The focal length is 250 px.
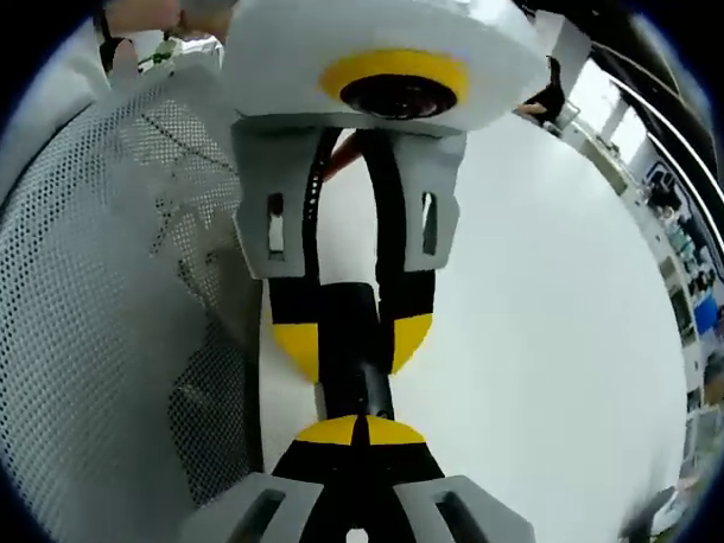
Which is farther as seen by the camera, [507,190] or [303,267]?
[507,190]

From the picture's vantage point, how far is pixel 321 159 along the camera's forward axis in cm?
9.5

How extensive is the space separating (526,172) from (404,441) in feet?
1.49

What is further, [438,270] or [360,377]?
[438,270]

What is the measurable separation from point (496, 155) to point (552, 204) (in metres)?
0.12

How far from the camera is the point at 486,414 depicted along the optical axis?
5.67 inches

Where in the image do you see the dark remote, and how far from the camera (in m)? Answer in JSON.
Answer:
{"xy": [354, 346], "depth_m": 0.147}

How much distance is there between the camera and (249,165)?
0.08 meters

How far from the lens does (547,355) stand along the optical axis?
0.573 feet

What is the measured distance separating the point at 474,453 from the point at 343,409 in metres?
0.10

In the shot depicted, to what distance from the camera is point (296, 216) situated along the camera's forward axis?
0.10 meters

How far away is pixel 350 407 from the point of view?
0.13 m

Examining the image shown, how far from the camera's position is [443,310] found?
18.3cm

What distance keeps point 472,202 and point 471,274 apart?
104mm

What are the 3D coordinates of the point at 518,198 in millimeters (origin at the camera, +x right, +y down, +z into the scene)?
(216, -106, 291)

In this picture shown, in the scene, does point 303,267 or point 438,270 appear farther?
point 438,270

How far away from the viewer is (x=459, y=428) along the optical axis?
0.14m

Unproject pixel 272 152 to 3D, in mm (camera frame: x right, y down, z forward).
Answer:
(-33, -45, 81)
